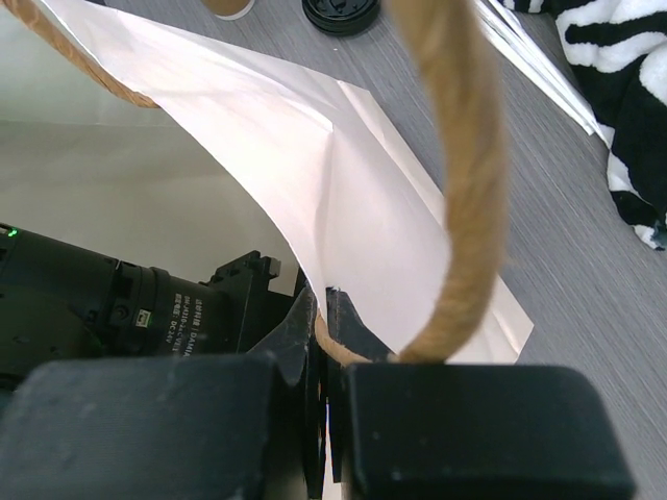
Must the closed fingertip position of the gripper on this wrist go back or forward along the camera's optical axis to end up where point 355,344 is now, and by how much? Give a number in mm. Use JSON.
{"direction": "back", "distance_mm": 57}

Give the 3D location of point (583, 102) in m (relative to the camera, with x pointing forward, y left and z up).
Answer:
(0.393, -0.241, 0.143)

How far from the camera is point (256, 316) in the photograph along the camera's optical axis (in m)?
0.196

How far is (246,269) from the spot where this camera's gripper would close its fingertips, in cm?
6.9

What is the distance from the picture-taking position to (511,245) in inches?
16.09

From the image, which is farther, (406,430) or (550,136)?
(550,136)

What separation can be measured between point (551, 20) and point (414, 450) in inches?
20.21

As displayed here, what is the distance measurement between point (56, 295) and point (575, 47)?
1.387ft

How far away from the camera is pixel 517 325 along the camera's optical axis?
1.289 feet

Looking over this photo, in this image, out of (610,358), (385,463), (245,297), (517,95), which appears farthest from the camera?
(517,95)

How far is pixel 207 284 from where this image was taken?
0.769ft

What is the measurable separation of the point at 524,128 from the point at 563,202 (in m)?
0.085

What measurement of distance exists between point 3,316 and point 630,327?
0.465 metres

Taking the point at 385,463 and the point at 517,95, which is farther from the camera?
the point at 517,95

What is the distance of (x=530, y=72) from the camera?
1.362ft

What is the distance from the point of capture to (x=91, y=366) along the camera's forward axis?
0.035 m

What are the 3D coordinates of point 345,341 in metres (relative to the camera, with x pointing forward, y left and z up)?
(0.094, -0.002, -0.021)

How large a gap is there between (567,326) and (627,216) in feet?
0.390

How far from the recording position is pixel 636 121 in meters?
0.341

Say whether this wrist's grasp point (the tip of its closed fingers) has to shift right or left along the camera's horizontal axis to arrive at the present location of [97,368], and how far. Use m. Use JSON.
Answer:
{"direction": "left", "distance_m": 0.017}

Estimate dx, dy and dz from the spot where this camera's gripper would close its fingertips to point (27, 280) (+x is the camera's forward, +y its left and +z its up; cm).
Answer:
(0.3, 11.3, 0.6)

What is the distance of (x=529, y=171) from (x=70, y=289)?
1.324 feet

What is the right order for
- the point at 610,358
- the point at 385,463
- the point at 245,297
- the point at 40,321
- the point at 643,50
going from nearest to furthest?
the point at 385,463
the point at 40,321
the point at 245,297
the point at 643,50
the point at 610,358

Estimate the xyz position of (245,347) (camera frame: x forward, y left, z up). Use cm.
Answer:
(19.2, 4.2, -4.6)

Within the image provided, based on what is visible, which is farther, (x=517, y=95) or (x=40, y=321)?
(x=517, y=95)

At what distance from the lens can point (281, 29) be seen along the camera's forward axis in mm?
474

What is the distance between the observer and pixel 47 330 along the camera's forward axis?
0.133 metres
